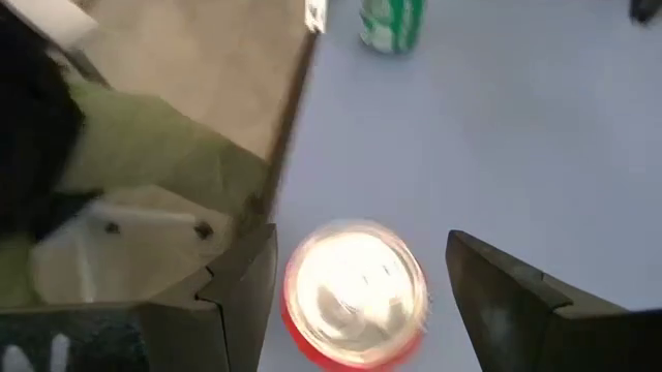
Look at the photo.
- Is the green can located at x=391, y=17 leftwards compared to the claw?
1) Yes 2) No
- 2) No
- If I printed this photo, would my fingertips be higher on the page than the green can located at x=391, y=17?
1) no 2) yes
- 1) no
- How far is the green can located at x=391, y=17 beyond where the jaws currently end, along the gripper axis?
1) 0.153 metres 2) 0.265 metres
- 2) 0.265 metres
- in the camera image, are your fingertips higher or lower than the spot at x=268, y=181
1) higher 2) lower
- 2) lower
